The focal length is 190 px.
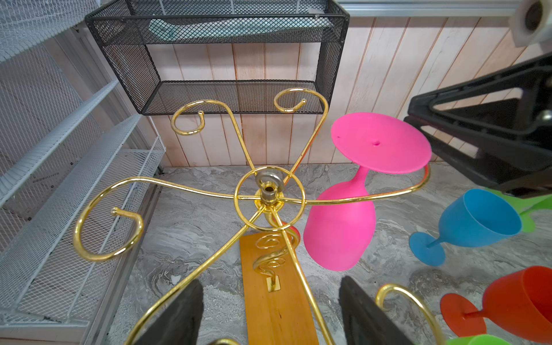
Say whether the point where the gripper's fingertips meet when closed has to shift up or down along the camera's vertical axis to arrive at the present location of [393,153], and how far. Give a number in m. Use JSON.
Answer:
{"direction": "up", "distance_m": 0.069}

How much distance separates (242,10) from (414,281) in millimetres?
590

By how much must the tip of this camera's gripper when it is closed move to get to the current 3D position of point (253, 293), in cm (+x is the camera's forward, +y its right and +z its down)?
(29.0, -3.3, 16.3)

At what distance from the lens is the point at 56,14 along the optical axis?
9.19 inches

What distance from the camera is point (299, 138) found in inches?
22.45

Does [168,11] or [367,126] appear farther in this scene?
[168,11]

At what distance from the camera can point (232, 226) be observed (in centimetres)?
48.7

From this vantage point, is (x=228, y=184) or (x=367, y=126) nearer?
(x=367, y=126)

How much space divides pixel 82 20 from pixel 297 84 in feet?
1.11

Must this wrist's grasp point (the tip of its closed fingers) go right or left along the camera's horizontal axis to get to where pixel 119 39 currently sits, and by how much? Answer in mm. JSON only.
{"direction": "left", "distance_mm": 200}

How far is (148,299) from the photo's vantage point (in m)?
0.39

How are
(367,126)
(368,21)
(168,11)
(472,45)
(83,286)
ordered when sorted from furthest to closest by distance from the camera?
1. (472,45)
2. (368,21)
3. (168,11)
4. (83,286)
5. (367,126)

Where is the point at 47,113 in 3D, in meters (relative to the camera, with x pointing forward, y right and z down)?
(0.330, -0.382, -0.104)

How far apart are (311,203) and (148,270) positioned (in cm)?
42.9

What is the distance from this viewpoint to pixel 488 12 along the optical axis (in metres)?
0.34

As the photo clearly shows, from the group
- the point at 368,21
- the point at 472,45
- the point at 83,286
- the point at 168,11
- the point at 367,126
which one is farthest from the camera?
the point at 472,45

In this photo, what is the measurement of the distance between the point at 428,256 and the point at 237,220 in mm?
454

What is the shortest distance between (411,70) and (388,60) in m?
0.07

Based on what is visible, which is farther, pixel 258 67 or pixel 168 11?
pixel 258 67

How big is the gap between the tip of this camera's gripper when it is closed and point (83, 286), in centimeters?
29.4

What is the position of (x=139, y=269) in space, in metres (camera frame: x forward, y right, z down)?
(0.427, -0.289, 0.189)

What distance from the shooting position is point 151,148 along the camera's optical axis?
0.40 m

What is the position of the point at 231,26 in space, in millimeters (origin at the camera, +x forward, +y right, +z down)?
(270, -54, -198)

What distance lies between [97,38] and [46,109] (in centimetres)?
18.6

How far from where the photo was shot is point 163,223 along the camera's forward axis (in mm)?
492

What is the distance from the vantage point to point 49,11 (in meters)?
0.23

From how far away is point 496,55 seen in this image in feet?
1.40
